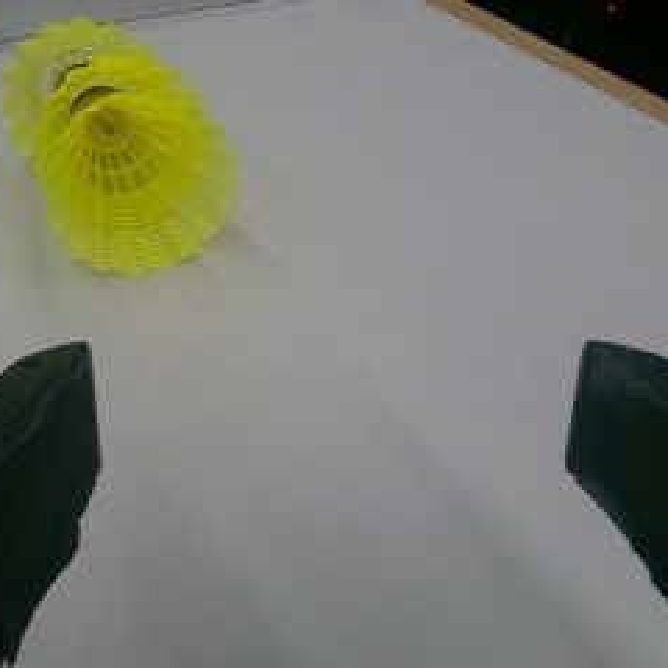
Operator: Check whether the width of the yellow shuttlecock seen at (132, 160) is under 15 cm. True or false?
Robot: True.
Operator: Estimate how far from the lens the yellow shuttlecock seen at (132, 160) is. Measure in centimetres. Number only.
Robot: 22.6
